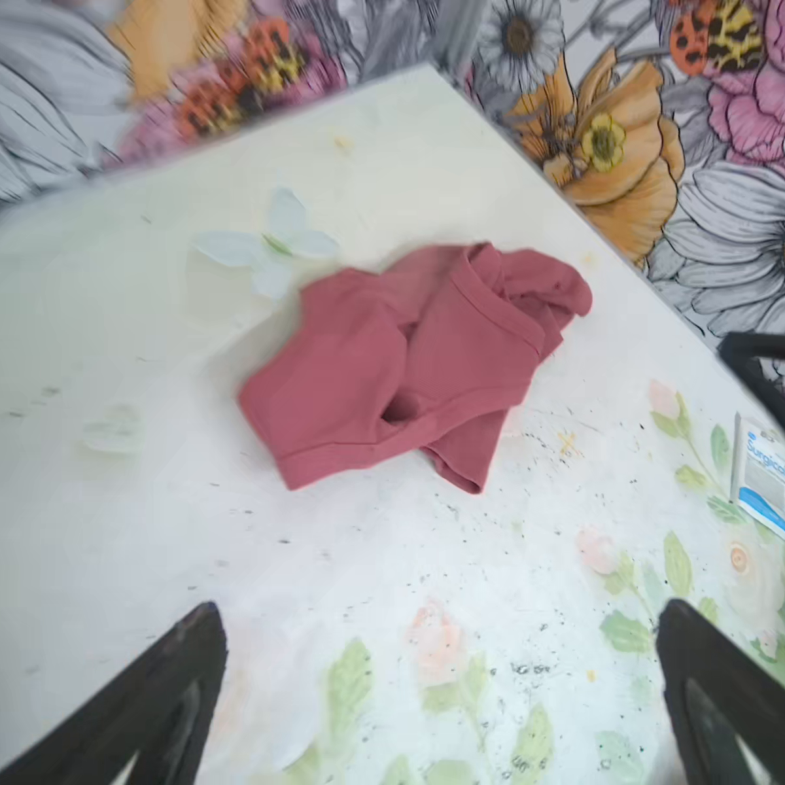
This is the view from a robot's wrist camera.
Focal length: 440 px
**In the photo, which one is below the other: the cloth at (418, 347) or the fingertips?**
The fingertips

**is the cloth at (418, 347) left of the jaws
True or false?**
True

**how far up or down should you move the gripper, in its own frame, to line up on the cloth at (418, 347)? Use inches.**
Down by 2.0 inches

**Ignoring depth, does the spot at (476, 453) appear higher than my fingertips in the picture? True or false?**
True

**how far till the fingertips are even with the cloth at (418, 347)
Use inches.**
Roughly 10.5 inches

